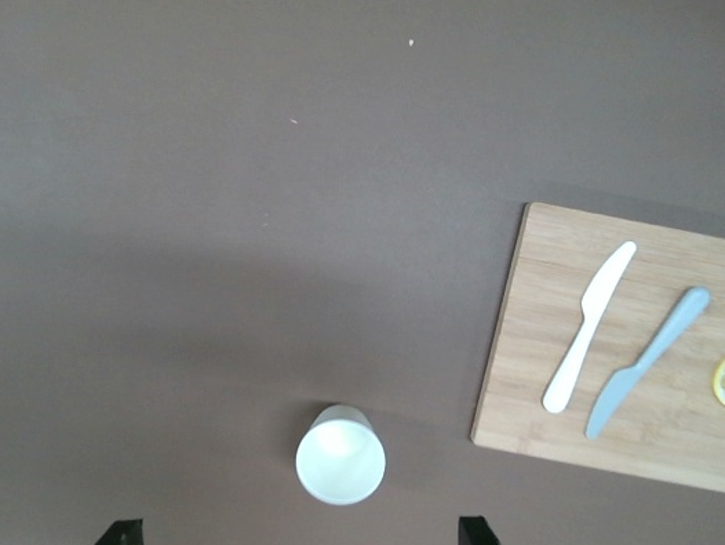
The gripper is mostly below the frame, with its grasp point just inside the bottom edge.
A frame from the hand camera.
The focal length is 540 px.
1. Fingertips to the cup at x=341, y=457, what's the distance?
About 34.9 cm.
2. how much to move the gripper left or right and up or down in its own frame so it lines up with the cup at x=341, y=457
1.8 cm to the right, 9.9 cm down.
